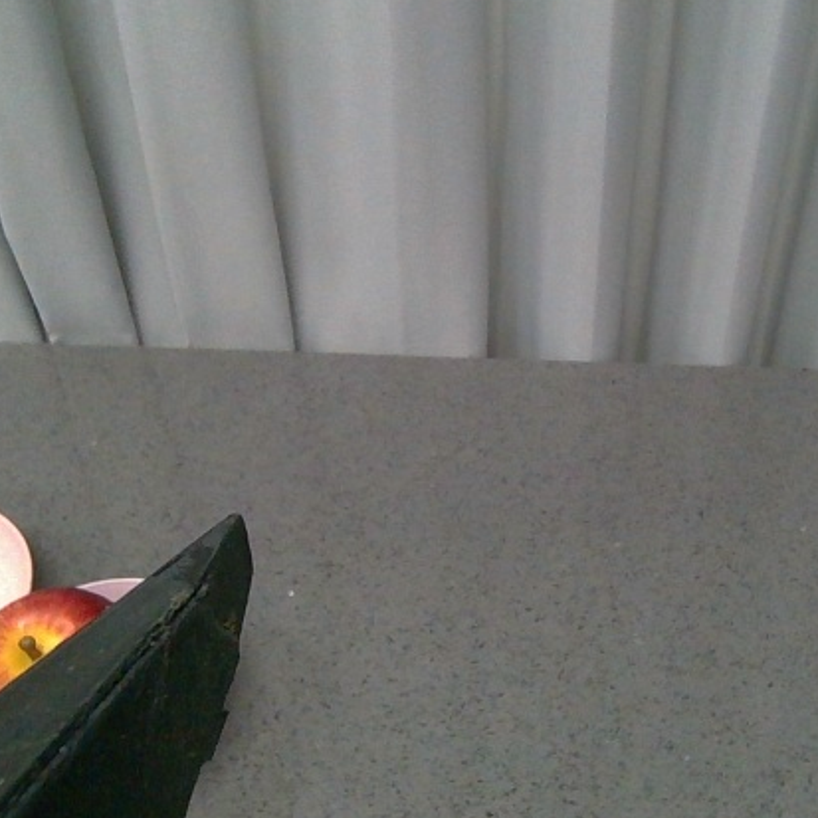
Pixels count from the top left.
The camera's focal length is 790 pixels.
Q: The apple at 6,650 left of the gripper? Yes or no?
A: Yes.
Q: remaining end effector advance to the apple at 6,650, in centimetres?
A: 14.2 cm.
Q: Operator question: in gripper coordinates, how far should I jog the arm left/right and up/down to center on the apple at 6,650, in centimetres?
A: 20.9 cm to the left / 19.6 cm down.
